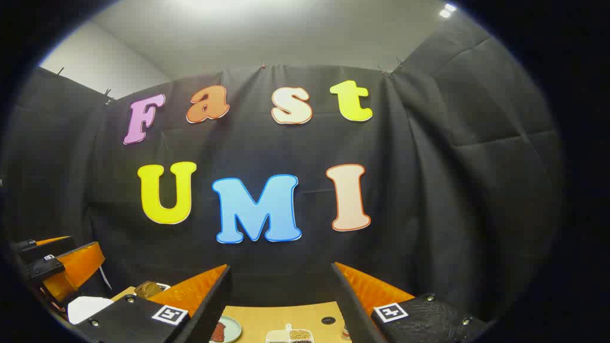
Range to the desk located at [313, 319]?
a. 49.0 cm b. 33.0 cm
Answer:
a.
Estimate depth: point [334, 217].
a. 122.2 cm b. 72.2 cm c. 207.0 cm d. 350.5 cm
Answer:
b.
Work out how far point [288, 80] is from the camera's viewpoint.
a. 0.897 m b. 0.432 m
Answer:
a.
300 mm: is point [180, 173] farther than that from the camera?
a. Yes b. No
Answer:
a.
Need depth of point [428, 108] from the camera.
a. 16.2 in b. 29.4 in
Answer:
b.
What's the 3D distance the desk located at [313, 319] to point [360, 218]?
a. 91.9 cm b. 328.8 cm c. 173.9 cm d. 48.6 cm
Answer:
d.
